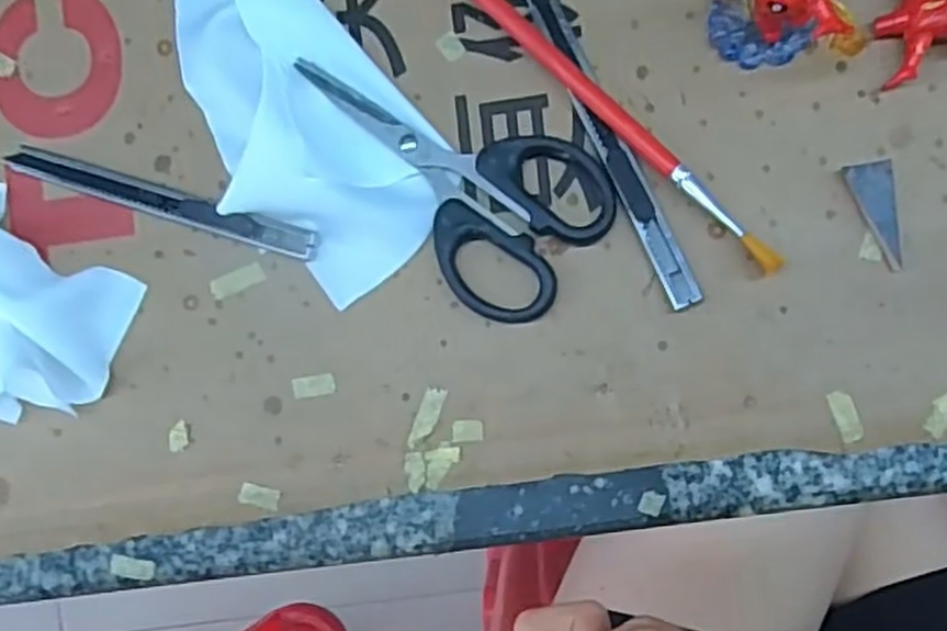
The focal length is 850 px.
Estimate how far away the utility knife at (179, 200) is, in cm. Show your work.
Edges: (7, 155), (317, 250)
True span across the view ≈ 12.3 cm
Span in pixels = sqrt((317 - 7)^2 + (250 - 155)^2) = 324 px
Depth = focal length * true span / span in pixels = 850 * 12.3 / 324 = 32.3 cm
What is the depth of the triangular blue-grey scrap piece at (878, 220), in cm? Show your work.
Edges: (870, 161), (892, 271)
True span across the view ≈ 3.9 cm
Span in pixels = sqrt((892 - 870)^2 + (271 - 161)^2) = 112 px
Depth = focal length * true span / span in pixels = 850 * 3.9 / 112 = 29.6 cm
